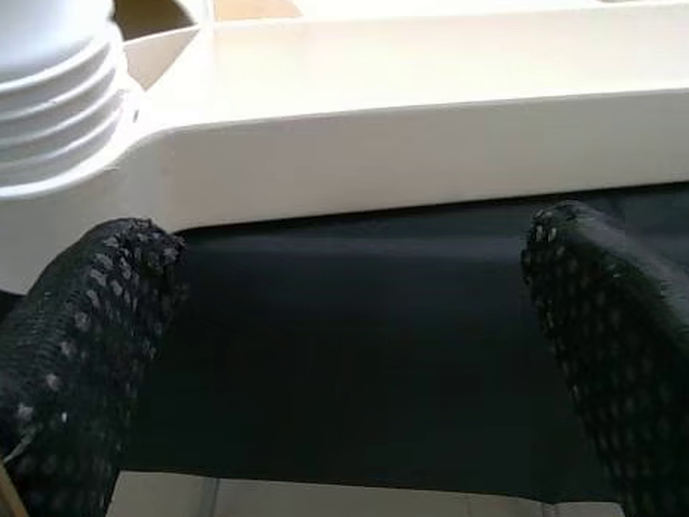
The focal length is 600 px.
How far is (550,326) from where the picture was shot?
0.317 feet

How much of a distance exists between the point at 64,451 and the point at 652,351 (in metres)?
0.066

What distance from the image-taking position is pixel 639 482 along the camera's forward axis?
0.243ft

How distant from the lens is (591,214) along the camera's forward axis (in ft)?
0.301

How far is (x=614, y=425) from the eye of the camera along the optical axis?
79 mm

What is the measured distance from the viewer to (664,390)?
7.0 cm

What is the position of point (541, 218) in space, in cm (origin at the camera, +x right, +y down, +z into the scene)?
(3.1, -0.7, 9.9)

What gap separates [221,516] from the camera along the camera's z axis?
2.539 feet

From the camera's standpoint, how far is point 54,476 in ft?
0.198

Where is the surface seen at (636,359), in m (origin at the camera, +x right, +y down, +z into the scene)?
(0.035, 0.012, 0.075)

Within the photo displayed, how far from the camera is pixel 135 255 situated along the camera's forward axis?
0.084 m

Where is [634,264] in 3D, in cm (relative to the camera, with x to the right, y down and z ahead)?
(3.6, 0.1, 7.7)

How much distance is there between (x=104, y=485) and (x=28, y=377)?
19 millimetres

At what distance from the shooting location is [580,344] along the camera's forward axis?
3.47 inches
